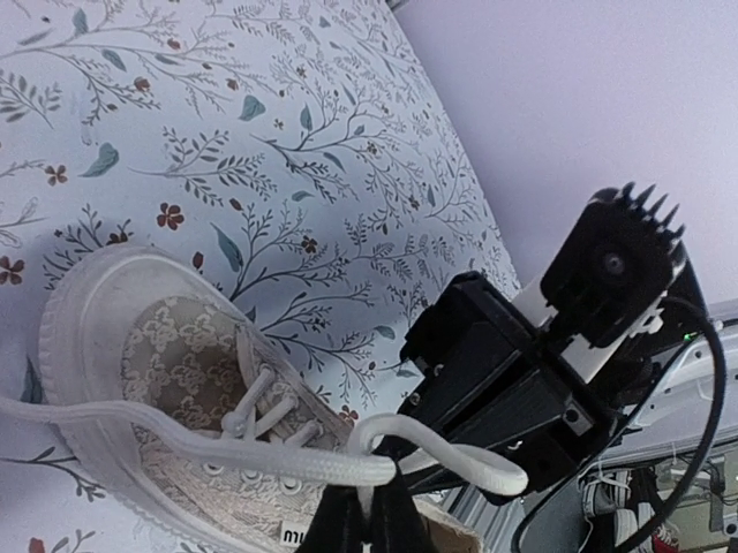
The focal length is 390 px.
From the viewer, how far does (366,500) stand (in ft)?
0.244

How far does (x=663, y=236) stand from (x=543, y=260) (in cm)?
59.8

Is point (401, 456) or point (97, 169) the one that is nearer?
point (401, 456)

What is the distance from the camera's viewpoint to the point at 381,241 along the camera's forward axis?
34.8cm

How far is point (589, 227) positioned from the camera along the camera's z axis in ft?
0.350

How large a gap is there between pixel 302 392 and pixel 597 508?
0.782m

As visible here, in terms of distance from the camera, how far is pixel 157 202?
194 mm

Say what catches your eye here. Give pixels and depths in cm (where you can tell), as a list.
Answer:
- pale lace [288,463]
- shoe [162,369]: 13.5 cm

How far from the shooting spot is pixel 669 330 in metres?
0.159

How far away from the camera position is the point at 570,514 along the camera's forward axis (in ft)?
1.784

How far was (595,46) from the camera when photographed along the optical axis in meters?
0.502

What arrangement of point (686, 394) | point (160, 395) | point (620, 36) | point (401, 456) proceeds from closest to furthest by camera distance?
point (401, 456), point (160, 395), point (686, 394), point (620, 36)

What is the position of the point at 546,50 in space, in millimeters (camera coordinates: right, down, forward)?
(308, -377, 551)

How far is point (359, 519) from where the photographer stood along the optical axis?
72 millimetres

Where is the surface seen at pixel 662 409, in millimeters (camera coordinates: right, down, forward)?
(334, 156, 337)

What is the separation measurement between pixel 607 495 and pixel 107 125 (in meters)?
0.943

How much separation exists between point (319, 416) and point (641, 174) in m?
0.622

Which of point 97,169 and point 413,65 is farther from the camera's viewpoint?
point 413,65
